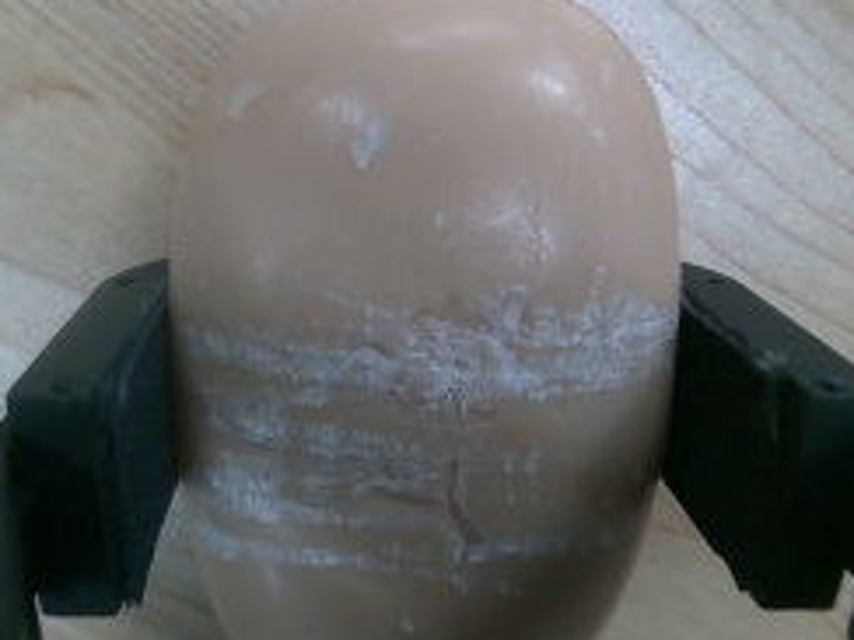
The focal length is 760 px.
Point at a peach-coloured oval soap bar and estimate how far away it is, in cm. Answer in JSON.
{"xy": [425, 274], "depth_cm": 6.7}
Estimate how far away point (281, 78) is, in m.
0.07
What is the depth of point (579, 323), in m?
0.07
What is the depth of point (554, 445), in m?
0.07
